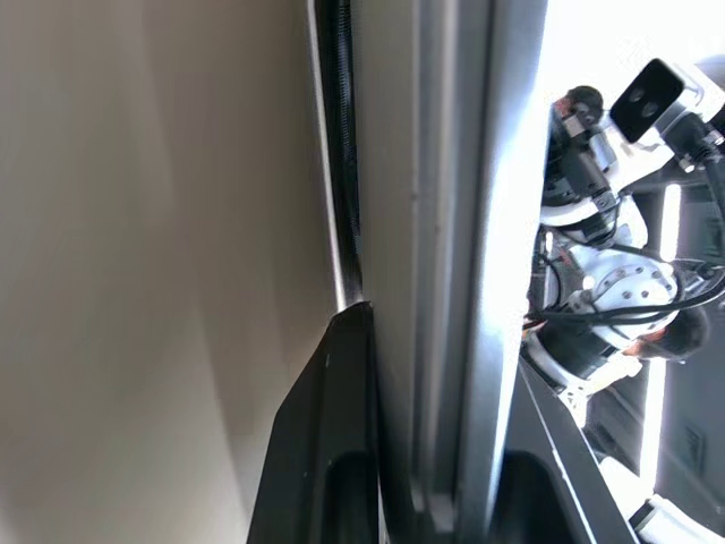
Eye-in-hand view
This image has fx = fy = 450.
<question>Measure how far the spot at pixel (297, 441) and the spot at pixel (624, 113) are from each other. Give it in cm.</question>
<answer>As the crow flies, the spot at pixel (297, 441) to the spot at pixel (624, 113) is 28.9cm.</answer>
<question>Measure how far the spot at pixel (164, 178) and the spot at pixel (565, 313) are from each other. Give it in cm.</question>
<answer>As the crow flies, the spot at pixel (164, 178) to the spot at pixel (565, 313) is 33.0cm.</answer>
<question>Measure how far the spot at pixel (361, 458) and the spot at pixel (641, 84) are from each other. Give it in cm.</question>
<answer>As the crow flies, the spot at pixel (361, 458) to the spot at pixel (641, 84) is 29.4cm.</answer>
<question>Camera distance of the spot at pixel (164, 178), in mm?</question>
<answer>From where the picture was taken, the spot at pixel (164, 178) is about 83mm away.</answer>
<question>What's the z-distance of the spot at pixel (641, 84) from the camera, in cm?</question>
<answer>The estimated depth of the spot at pixel (641, 84) from the camera is 26.2cm.</answer>
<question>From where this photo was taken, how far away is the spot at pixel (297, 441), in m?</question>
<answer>In this image, the depth of the spot at pixel (297, 441) is roughly 0.062m.</answer>
